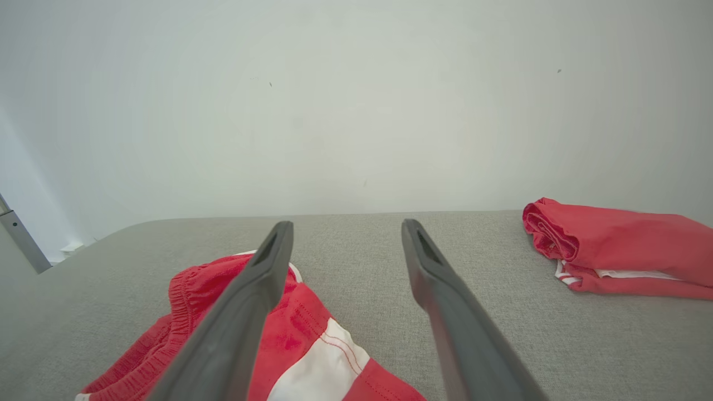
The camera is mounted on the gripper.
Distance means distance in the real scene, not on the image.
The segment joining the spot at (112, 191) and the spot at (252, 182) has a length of 20.3 in.
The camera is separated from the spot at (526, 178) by 22.4 in.
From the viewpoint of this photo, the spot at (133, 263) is 16.5 in away.
